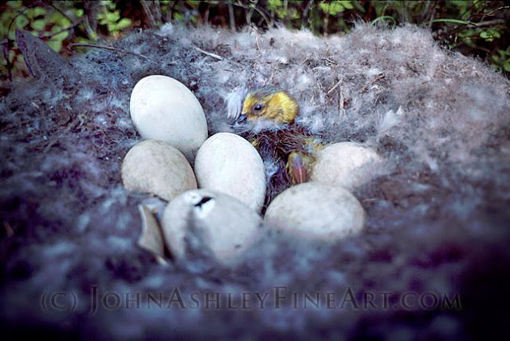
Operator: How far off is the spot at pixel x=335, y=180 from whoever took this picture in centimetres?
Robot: 51.7 centimeters.
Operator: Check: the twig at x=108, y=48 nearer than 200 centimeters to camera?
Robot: Yes.
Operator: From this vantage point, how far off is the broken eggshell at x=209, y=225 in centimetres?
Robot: 42.8 centimeters.
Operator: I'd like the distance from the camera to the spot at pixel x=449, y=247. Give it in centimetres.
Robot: 38.6 centimeters.
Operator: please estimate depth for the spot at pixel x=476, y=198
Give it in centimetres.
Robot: 42.3 centimeters.
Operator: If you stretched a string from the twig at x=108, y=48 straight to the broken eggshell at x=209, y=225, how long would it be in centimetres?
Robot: 28.4 centimeters.
